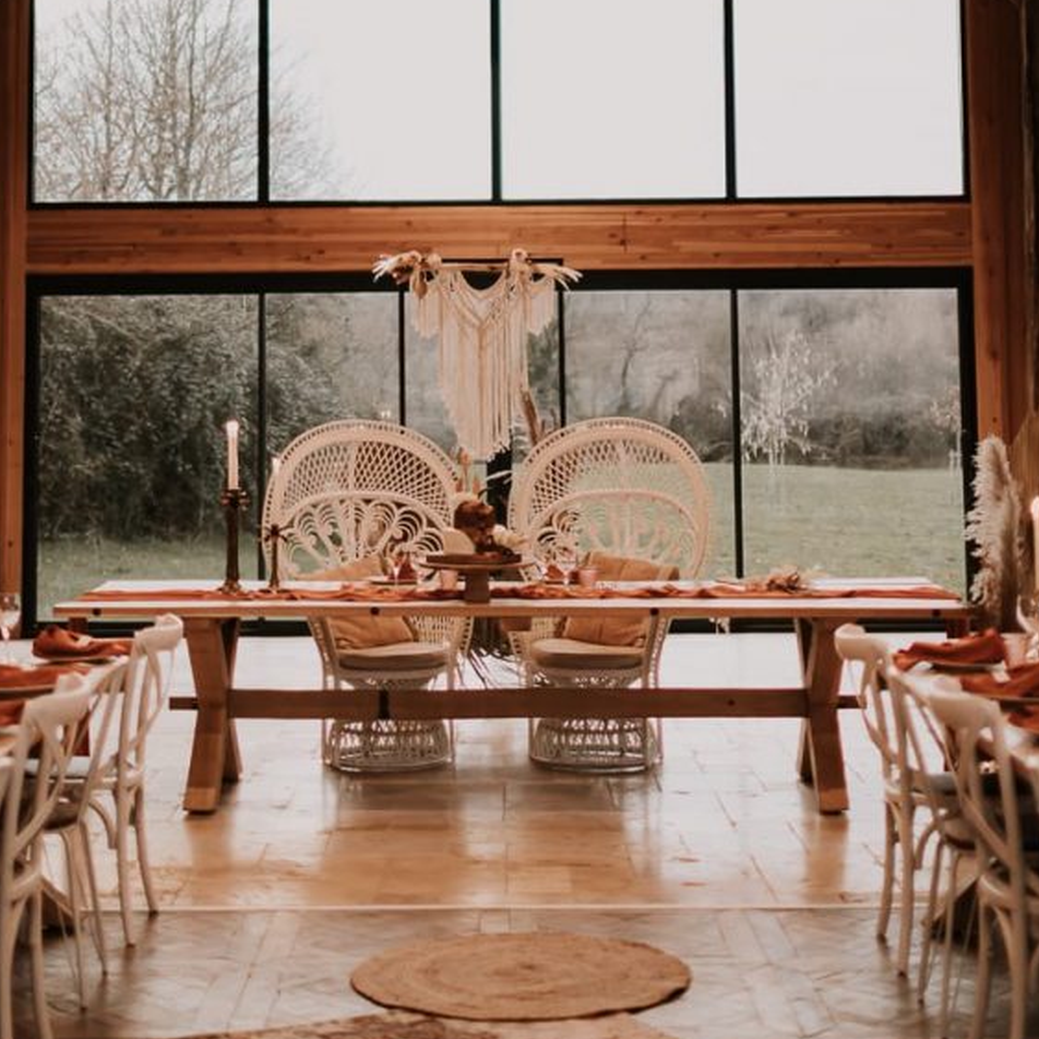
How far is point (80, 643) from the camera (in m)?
6.324
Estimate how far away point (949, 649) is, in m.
5.855
